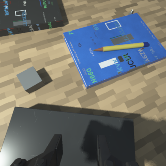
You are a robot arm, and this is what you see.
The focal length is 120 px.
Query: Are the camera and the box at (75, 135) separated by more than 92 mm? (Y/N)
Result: Y
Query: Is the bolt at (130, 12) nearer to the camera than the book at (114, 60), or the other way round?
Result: the book
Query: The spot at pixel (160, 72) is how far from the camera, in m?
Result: approximately 0.220 m
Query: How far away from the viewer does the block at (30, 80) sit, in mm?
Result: approximately 186 mm
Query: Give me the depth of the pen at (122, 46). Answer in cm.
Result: approximately 20.9 cm
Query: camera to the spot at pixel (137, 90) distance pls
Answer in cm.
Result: approximately 20.5 cm
